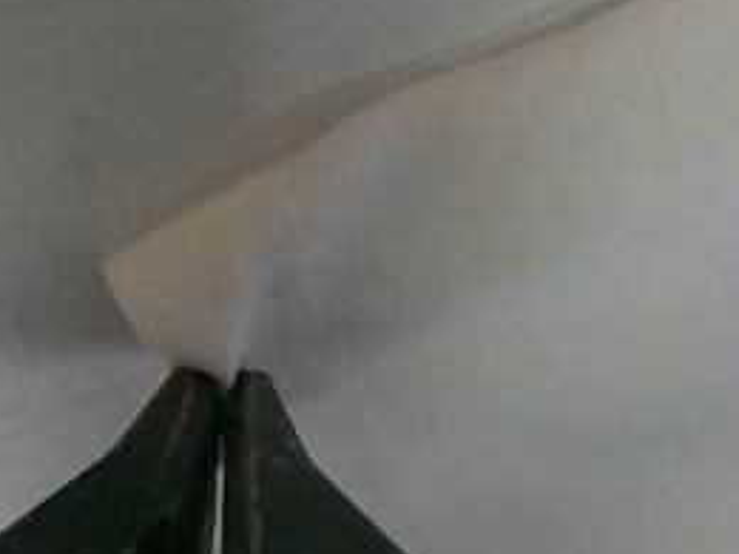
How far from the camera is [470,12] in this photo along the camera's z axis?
0.142 m

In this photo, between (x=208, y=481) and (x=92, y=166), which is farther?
(x=92, y=166)

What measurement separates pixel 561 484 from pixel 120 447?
0.103 m

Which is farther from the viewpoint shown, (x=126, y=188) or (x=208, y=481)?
(x=126, y=188)

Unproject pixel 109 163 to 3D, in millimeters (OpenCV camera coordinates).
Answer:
(-33, -14, 139)

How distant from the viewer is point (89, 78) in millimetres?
133

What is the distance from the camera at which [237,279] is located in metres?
0.152

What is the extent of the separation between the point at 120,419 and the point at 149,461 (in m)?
0.059

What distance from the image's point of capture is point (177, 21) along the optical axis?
132 mm

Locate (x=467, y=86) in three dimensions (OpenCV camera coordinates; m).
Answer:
(0.013, -0.025, 0.147)

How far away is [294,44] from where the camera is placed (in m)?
0.138

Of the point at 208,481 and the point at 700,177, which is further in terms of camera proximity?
the point at 700,177

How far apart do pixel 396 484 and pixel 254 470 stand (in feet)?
0.270

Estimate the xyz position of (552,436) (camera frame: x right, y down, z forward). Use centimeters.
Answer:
(3.0, 2.6, 18.7)

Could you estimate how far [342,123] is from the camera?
0.145 m

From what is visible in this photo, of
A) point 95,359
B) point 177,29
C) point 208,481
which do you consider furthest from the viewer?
point 95,359

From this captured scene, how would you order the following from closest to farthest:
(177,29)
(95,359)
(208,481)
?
(208,481), (177,29), (95,359)

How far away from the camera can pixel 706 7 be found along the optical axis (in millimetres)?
151

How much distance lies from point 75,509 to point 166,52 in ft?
0.205

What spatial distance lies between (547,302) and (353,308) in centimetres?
3.0

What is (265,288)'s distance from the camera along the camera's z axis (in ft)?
0.507

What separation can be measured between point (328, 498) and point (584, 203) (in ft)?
0.259

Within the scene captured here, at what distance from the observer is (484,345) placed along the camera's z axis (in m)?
0.172
